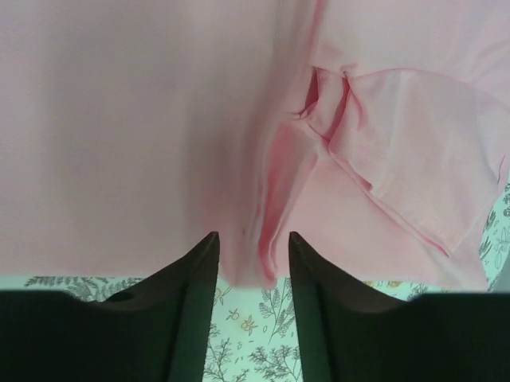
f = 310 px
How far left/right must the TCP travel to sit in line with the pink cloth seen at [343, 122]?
right 6 centimeters
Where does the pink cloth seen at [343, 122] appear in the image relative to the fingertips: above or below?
above
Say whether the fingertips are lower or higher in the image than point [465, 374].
higher
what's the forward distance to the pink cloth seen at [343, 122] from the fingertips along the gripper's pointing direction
8 centimeters
